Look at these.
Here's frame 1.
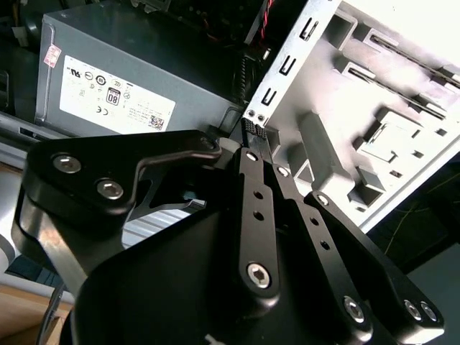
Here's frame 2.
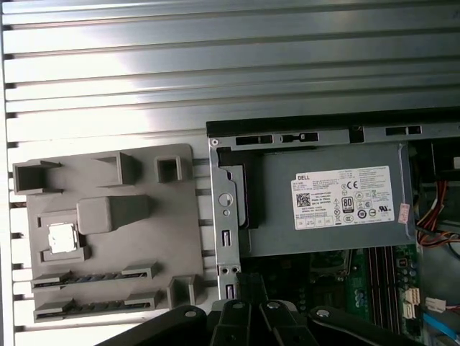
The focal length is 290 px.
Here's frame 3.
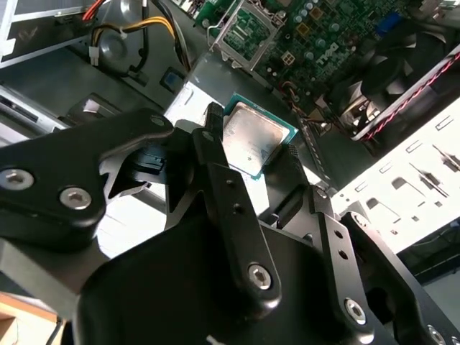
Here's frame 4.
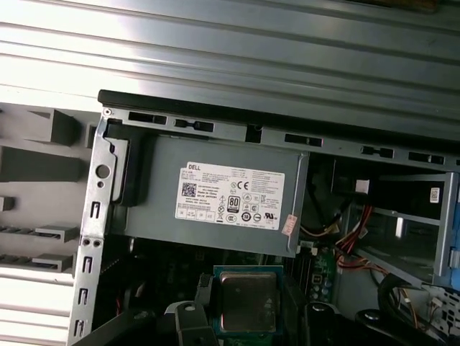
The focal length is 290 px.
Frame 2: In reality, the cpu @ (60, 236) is 3 cm wide.
